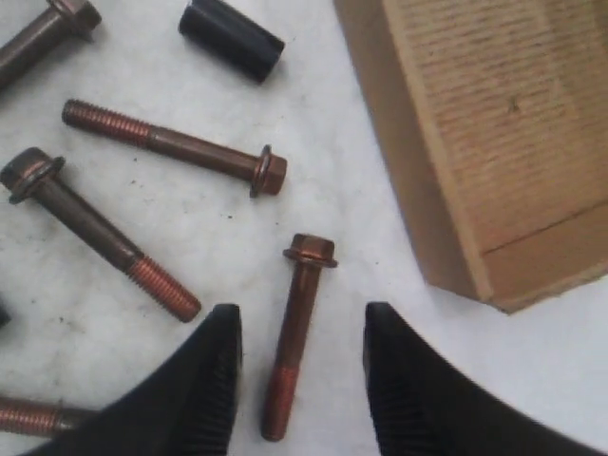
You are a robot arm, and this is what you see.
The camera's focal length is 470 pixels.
The camera sees the cloth at pixel 360,237 at a depth of 19cm.
From where the picture was taken, the cardboard box at pixel 493,142 is about 21cm away.
Relative to the camera, the spot at 424,64 sits at a depth of 20cm.
Seen from the camera, of the spot at 150,93 and the spot at 525,413 the further one is the spot at 525,413.
The spot at 401,113 sits 17cm from the camera.
